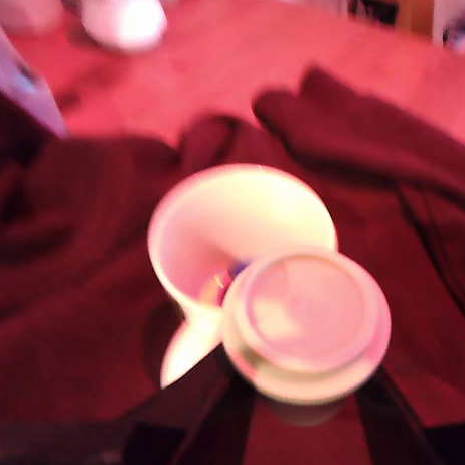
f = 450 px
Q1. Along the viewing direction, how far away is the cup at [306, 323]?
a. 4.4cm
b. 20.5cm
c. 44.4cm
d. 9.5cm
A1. d. 9.5cm

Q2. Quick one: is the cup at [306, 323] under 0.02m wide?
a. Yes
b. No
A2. b. No

